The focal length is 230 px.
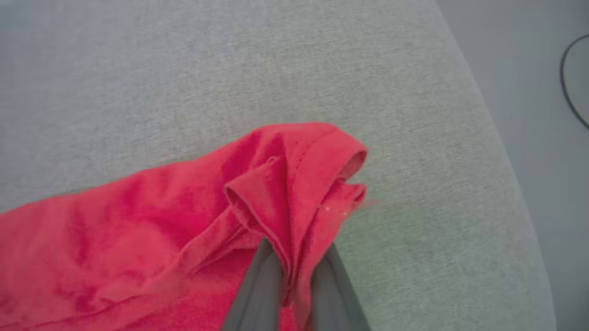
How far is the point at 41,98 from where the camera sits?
174 mm

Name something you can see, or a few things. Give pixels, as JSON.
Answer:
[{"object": "garment", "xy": [138, 220]}]

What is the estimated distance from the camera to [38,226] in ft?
0.491

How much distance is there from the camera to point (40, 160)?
0.532 feet
